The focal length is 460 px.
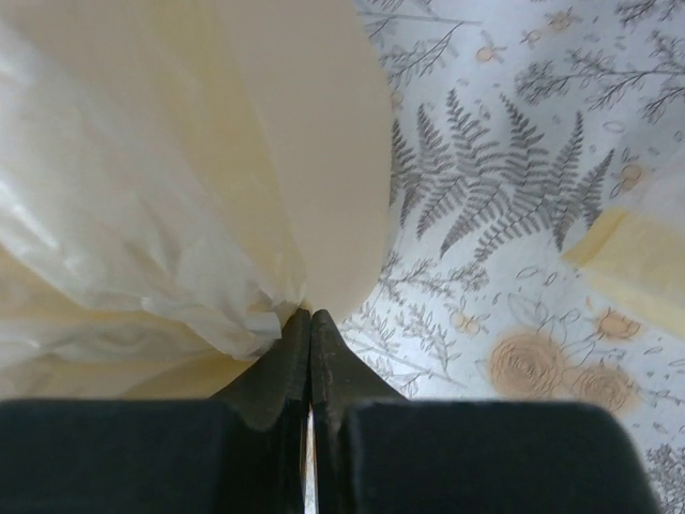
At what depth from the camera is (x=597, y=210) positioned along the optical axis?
0.880 ft

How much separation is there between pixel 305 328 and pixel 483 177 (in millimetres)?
200

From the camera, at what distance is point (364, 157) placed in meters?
0.29

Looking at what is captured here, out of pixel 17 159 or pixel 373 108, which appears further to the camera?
pixel 373 108

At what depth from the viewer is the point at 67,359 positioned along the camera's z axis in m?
0.13

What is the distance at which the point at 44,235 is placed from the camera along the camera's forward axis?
118 mm

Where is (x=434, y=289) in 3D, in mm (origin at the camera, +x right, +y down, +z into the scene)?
(57, 21, 297)

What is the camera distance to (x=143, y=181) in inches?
5.03

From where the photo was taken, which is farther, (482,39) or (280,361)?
(482,39)

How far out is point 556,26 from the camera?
0.882ft

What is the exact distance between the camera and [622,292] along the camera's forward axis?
26.2 centimetres

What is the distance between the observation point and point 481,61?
0.28 metres

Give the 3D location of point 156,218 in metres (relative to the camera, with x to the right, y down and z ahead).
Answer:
(-0.053, -0.011, 0.129)

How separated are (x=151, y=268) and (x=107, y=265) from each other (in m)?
0.01

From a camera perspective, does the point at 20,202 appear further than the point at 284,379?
Yes

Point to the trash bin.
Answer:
(332, 139)

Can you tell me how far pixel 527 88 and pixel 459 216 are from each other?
0.08 meters

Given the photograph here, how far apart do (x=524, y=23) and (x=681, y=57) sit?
0.08 metres
